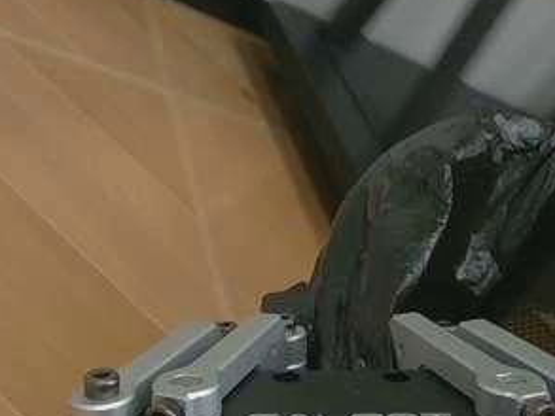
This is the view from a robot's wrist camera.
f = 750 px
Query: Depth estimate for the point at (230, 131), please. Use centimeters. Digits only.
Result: 86.8
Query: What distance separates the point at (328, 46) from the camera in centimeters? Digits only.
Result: 99.3
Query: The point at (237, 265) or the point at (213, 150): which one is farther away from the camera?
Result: point at (213, 150)
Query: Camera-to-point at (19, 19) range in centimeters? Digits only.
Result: 76.9
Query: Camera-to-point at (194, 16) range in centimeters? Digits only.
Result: 102.6
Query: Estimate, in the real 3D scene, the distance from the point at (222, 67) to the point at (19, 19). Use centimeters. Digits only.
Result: 28.2
